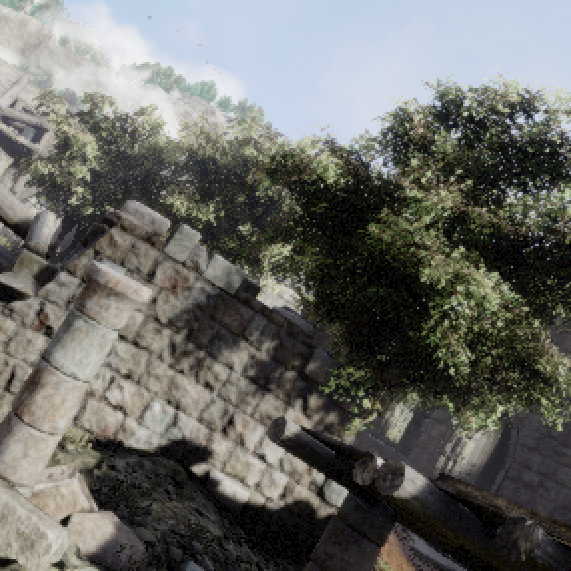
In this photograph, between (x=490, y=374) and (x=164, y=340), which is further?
(x=490, y=374)

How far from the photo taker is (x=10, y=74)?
30064 millimetres

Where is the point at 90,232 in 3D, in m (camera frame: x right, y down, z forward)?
(-2.61, -0.71, 8.21)

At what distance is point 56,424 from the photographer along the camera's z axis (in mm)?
5270

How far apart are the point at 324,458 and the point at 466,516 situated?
5.89 feet

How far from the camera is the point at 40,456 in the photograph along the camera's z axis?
206 inches

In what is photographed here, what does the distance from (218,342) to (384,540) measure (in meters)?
3.15

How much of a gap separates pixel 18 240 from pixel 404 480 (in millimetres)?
44907

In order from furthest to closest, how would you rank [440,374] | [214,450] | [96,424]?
[440,374]
[214,450]
[96,424]

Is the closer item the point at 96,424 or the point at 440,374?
the point at 96,424

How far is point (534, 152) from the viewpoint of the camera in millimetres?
10025

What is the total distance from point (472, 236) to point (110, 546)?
660 cm

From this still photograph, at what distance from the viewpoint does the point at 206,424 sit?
8800mm

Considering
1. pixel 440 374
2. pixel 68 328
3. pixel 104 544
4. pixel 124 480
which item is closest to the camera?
pixel 68 328

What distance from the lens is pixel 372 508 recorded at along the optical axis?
272 inches

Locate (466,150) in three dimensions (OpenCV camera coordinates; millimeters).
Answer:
(2621, -2070, 10293)

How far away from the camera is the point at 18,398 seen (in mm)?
5251

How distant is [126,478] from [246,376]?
249 cm

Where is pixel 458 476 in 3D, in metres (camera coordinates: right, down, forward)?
(4.21, 4.83, 18.20)

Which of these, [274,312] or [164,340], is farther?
[274,312]

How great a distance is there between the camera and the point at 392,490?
5.39 m

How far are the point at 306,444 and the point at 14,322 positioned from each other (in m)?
3.73

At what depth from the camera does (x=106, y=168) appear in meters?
21.8
